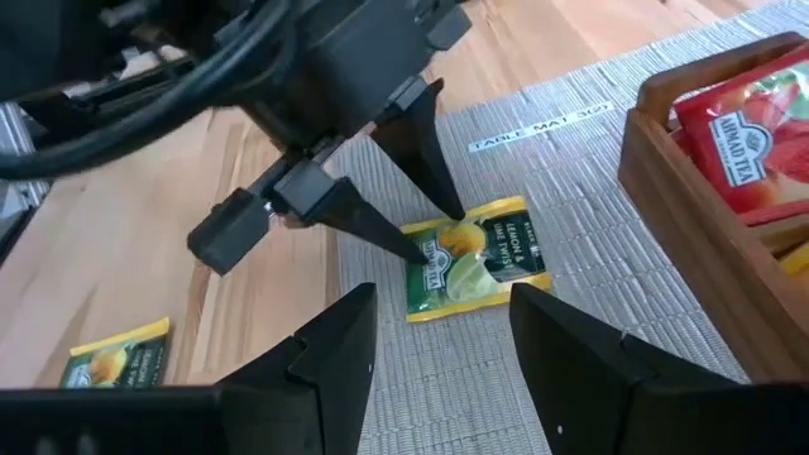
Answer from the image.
Scrolling through this picture from its lower end, which of the yellow-green packet located at [482, 250] or the red tea packet located at [746, 119] do you come across first?
The yellow-green packet
If you flipped this picture across its vertical axis, on which side of the red tea packet located at [746, 119] would the yellow-green packet located at [482, 250] be: right or left?
Right
Excluding the object nearer the right edge of the view, which one remains, the yellow-green packet located at [482, 250] or the red tea packet located at [746, 119]?
The yellow-green packet
